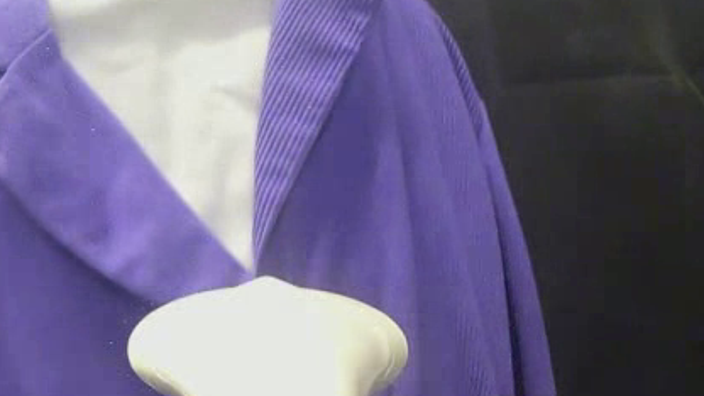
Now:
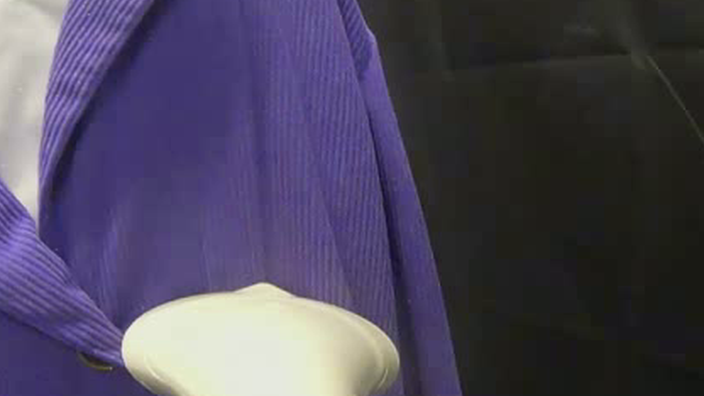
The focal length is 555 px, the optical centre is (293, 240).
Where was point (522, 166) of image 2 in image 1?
[577, 175]
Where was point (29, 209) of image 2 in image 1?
[249, 270]
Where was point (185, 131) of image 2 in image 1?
[365, 199]
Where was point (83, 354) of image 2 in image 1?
hidden
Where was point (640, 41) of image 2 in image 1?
[677, 64]
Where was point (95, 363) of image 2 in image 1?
hidden
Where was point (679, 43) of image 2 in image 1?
out of view
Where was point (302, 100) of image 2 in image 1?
[443, 169]
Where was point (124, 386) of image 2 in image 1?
hidden
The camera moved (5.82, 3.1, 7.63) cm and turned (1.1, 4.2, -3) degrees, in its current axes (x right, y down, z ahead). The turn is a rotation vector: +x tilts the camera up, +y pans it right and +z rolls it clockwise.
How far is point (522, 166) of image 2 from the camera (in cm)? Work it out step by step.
Same point in image 1: (577, 175)
Lens distortion: too large to triangulate
Depth ≈ 58.5 cm
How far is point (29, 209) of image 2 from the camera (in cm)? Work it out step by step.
Same point in image 1: (249, 270)
Lens distortion: too large to triangulate
Depth ≈ 19.5 cm
